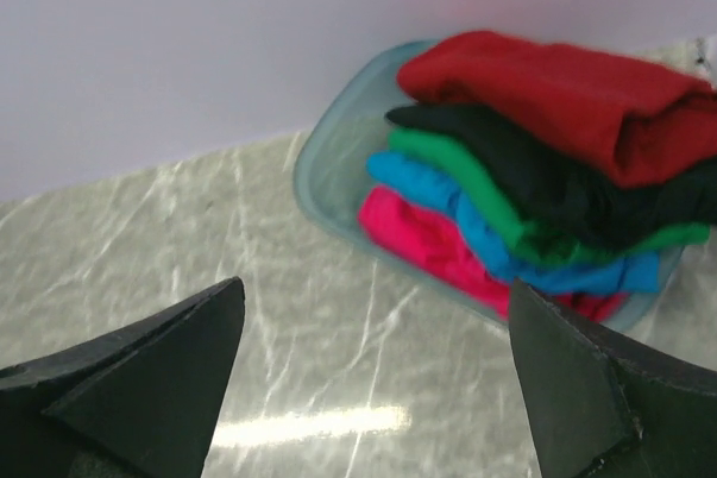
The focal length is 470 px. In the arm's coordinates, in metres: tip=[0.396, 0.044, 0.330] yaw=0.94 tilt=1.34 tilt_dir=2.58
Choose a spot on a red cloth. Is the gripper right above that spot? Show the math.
Red cloth: at (651, 104)
Where the gripper would land: (480, 401)
Offset right in the image: about 0.151 m
Offset up in the image: about 0.178 m
Image right, in the arm's axes = (cos(yaw), sin(yaw)) = (cos(0.94), sin(0.94)) = (0.590, 0.808)
Image up, in the arm's axes = (-sin(yaw), cos(yaw)) = (-0.808, 0.590)
Move = offset right * image right + offset up * image up = 0.151 * (0.590, 0.808) + 0.178 * (-0.808, 0.590) = (-0.055, 0.227) m
Goal = tip + move = (0.396, 0.044) + (-0.055, 0.227) = (0.341, 0.271) m
Distance to move = sqrt((-0.055)^2 + 0.227^2) = 0.234 m
Lined up (within 0.02 m)? 0.234 >= 0.02, so no
